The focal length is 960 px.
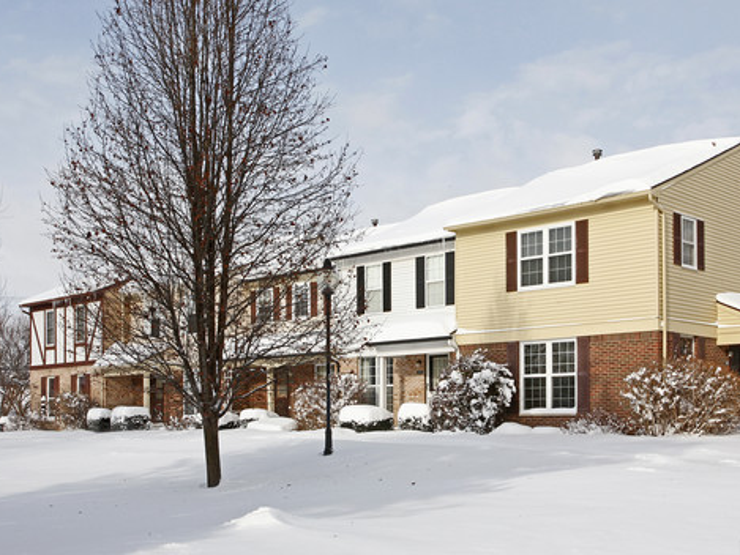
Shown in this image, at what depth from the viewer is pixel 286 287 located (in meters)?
14.3

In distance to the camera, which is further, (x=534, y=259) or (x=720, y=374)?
(x=534, y=259)

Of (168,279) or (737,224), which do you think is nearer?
(168,279)

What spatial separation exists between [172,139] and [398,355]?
1391 centimetres

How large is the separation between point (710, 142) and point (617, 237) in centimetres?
532

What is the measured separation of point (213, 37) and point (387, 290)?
1455 cm

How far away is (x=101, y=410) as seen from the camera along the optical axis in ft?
107

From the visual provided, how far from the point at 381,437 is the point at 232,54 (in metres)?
9.69

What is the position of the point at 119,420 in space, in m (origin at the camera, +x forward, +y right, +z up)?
(30.98, -7.94, -4.53)

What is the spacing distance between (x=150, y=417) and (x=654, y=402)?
20044 mm

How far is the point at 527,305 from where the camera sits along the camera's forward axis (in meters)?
23.4

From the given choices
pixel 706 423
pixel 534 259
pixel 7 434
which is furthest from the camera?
pixel 7 434

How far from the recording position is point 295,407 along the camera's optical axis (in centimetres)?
2682

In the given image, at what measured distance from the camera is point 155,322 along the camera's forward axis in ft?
46.6

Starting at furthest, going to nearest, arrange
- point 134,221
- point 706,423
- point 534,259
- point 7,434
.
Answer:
1. point 7,434
2. point 534,259
3. point 706,423
4. point 134,221

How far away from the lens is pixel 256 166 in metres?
14.1

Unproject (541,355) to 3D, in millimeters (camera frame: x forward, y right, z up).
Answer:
(23233, 4191, -1905)

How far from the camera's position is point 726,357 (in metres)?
23.1

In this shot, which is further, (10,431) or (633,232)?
(10,431)

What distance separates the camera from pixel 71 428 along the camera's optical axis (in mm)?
35406

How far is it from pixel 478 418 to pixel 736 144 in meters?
9.79

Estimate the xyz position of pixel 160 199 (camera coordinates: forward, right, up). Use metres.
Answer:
(13.53, -2.91, 1.08)

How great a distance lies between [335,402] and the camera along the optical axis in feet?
88.5
